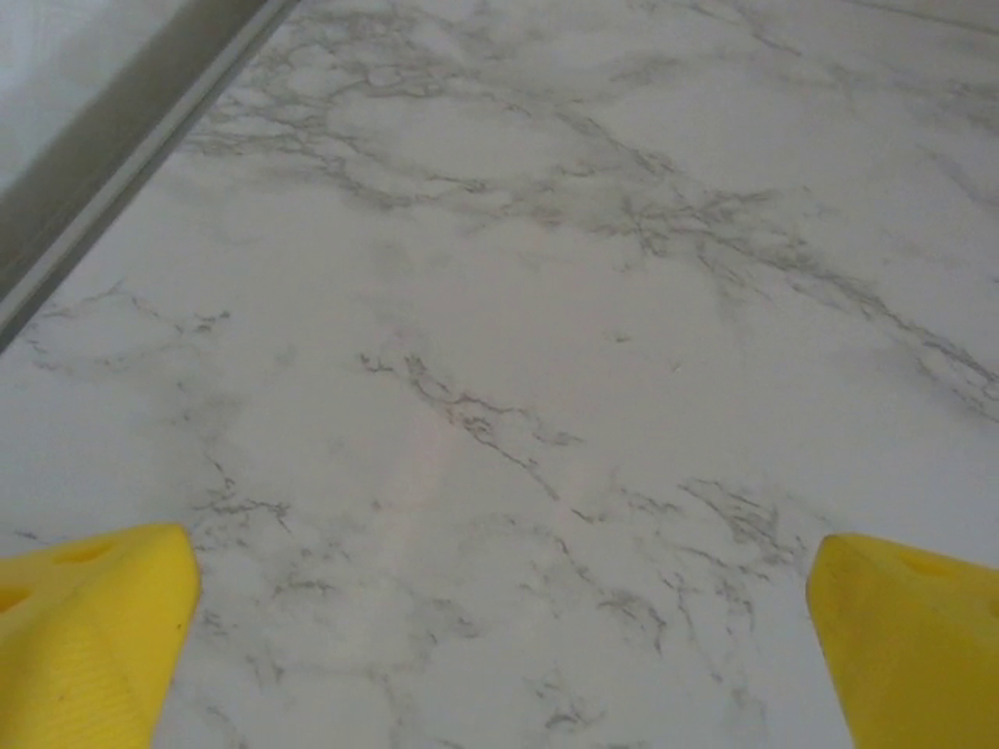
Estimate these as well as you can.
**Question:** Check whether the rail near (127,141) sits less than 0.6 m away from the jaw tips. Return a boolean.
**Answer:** true

